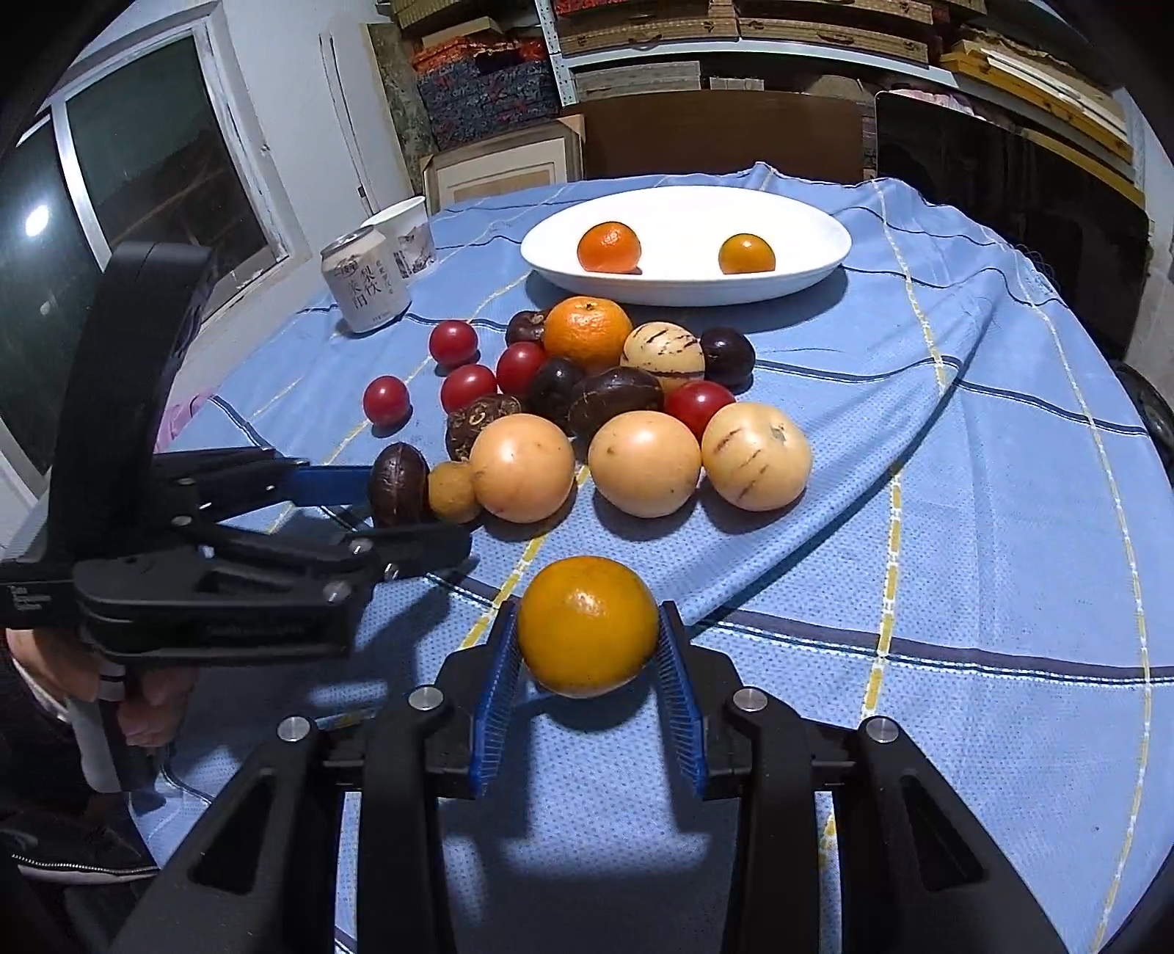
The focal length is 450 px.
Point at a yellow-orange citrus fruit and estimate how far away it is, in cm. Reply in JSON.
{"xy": [588, 626], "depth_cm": 10.0}
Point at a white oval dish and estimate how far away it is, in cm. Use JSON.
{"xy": [808, 243], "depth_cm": 29.1}
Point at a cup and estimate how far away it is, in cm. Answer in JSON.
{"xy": [400, 230], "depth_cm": 36.3}
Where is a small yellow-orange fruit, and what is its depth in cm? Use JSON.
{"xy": [747, 254], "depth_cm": 23.7}
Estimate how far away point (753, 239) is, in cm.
23.6
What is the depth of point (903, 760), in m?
0.052
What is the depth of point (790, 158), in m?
0.885
